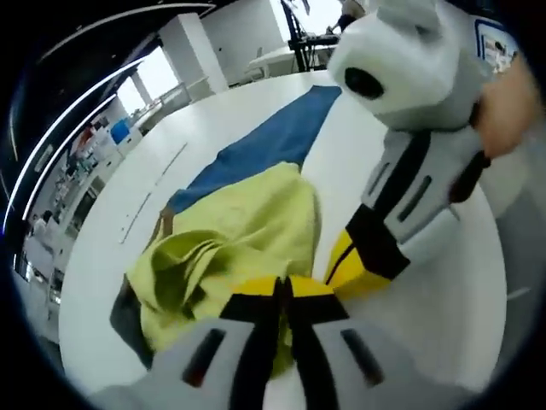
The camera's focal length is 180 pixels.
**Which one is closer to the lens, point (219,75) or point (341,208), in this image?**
Point (341,208).

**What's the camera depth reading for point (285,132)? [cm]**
28.6 centimeters.

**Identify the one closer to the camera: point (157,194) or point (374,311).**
Point (374,311).

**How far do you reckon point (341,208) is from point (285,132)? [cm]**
17.4 centimeters.

